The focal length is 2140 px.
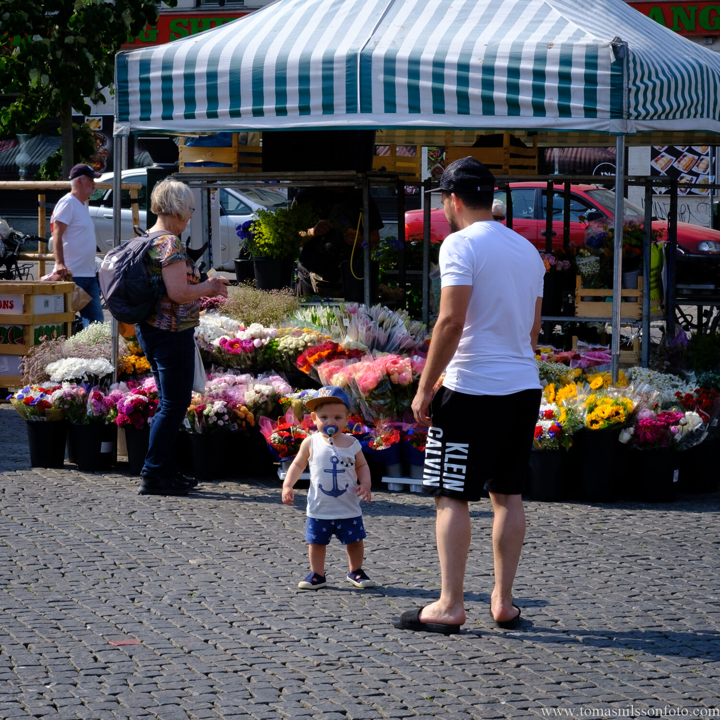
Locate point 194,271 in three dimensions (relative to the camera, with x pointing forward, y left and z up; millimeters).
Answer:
(13273, 1025, 546)

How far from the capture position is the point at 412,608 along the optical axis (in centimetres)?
930

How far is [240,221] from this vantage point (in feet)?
118

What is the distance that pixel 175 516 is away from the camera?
12.4 metres

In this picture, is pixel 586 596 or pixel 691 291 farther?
pixel 691 291

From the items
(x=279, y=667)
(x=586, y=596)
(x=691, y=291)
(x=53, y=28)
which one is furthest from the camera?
(x=53, y=28)

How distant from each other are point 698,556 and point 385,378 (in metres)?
3.25

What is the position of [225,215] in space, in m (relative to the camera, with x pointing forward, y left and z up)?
(36.69, 2.30, 2.47)

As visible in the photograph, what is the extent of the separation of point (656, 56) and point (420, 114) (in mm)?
1652

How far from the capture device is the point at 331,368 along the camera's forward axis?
14109 mm

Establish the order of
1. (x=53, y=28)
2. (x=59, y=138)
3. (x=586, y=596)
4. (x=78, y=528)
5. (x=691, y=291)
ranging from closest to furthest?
(x=586, y=596) < (x=78, y=528) < (x=691, y=291) < (x=53, y=28) < (x=59, y=138)

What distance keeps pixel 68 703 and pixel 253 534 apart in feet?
14.8

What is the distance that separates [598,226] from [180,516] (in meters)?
6.32

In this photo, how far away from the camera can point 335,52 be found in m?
14.1

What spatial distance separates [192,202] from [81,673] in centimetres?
578

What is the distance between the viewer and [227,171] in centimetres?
1816

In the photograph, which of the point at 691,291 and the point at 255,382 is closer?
the point at 255,382

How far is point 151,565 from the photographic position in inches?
414

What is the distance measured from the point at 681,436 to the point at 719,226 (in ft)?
54.5

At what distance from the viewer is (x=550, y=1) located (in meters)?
15.1

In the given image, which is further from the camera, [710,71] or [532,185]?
[532,185]

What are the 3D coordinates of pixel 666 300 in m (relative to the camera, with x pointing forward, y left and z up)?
(18.37, -2.63, 0.51)

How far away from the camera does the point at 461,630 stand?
880 centimetres
